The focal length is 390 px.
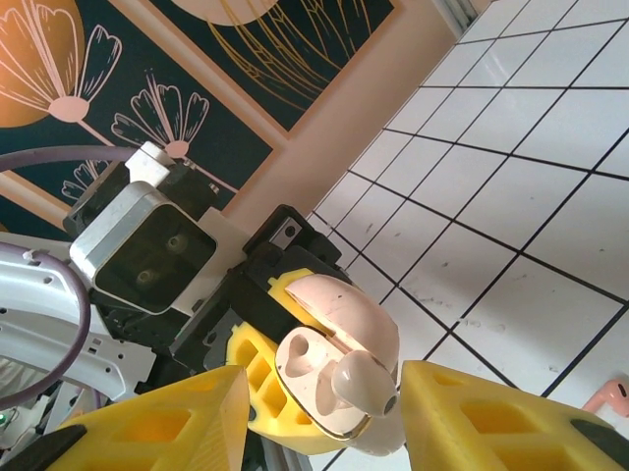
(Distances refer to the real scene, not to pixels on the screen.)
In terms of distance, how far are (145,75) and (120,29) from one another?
7.2 cm

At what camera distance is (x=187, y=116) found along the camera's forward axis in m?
0.68

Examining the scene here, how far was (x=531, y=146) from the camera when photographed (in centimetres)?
43.2

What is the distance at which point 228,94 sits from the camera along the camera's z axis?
2.248 feet

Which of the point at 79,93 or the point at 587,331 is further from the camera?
the point at 79,93

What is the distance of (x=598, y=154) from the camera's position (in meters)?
0.37

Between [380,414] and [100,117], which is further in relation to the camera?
[100,117]

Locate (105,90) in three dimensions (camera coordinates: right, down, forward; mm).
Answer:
(-338, -242, 623)

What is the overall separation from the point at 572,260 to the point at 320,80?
55.0cm

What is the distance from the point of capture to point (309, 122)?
2.443ft

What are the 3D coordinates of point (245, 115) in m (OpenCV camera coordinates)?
(-0.126, -0.227, 0.706)

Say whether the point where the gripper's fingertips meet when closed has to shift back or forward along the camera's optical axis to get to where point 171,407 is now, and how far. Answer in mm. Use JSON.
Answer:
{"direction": "back", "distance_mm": 23}

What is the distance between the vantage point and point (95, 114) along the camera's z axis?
2.064 feet

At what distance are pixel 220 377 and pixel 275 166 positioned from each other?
2.281 feet

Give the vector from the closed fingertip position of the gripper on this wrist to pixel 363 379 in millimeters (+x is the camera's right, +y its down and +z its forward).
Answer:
(11, 4, 13)

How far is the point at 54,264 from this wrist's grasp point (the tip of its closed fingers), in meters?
0.28

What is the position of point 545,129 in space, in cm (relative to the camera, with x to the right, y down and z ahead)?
(26.0, -12.4, 43.1)

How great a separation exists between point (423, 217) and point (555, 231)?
0.546ft

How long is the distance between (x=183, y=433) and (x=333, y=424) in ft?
0.21

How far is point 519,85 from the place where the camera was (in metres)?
0.51

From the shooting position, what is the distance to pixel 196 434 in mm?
61

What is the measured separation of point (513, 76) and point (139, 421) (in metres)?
0.61

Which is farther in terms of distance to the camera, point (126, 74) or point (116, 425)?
point (126, 74)

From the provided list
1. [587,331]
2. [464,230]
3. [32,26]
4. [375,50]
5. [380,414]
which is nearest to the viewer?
[380,414]

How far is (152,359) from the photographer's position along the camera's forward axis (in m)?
0.46

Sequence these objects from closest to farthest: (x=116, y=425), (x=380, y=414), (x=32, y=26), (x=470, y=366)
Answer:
1. (x=116, y=425)
2. (x=380, y=414)
3. (x=470, y=366)
4. (x=32, y=26)

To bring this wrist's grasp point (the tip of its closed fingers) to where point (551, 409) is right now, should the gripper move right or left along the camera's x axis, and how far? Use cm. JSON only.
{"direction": "right", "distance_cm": 3.8}
